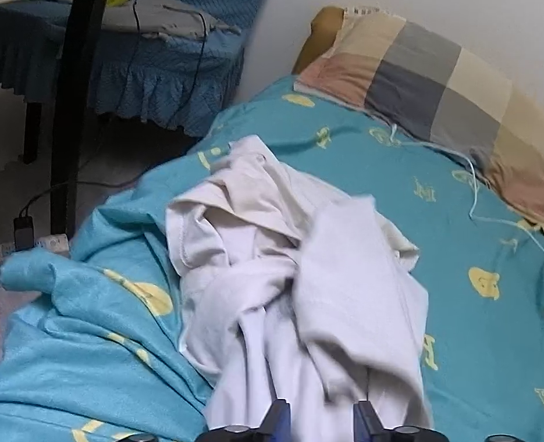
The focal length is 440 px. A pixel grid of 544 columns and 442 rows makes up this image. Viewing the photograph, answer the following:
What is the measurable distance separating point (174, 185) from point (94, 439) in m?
0.335

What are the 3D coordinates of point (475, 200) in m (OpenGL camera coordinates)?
(0.402, 0.053, -0.807)

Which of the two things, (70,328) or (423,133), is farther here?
(423,133)

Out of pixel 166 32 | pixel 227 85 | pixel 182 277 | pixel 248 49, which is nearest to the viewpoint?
pixel 182 277

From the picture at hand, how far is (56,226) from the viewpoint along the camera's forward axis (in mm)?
920

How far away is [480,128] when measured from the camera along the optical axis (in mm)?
985

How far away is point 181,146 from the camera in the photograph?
134.5 cm

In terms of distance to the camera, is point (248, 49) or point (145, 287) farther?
point (248, 49)

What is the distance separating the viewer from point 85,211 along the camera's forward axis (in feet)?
3.407

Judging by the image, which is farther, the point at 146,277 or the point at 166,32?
the point at 166,32

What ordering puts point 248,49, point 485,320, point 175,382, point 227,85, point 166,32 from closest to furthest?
point 175,382 → point 485,320 → point 166,32 → point 227,85 → point 248,49

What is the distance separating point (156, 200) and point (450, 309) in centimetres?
36.0

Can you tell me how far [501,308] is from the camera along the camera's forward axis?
1.768 feet

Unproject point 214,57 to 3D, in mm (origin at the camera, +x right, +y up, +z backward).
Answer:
(-140, 386, -966)

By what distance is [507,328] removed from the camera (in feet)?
1.662

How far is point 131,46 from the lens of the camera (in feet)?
3.027

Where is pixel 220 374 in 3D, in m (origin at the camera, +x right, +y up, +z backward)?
(-0.036, -0.101, -0.276)

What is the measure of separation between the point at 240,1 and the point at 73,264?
3.748ft

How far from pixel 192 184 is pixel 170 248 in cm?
19.6

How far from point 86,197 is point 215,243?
0.878 meters

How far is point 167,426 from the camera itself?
10.11 inches

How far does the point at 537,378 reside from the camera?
17.73 inches

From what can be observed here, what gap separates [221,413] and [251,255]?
123 millimetres
